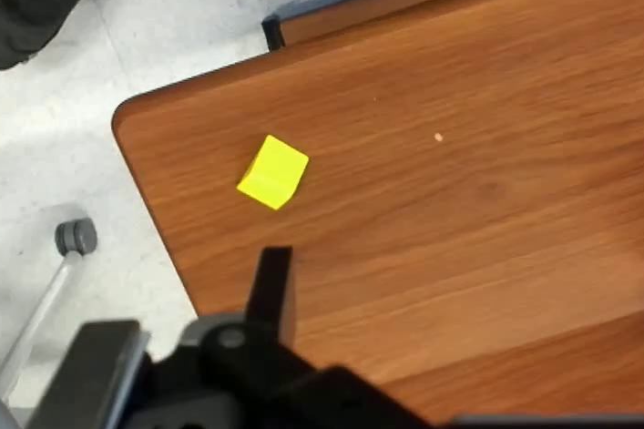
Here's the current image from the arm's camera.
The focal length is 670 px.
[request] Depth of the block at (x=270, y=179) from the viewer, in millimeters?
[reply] Around 421 mm
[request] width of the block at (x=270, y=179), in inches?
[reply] Around 1.2 in
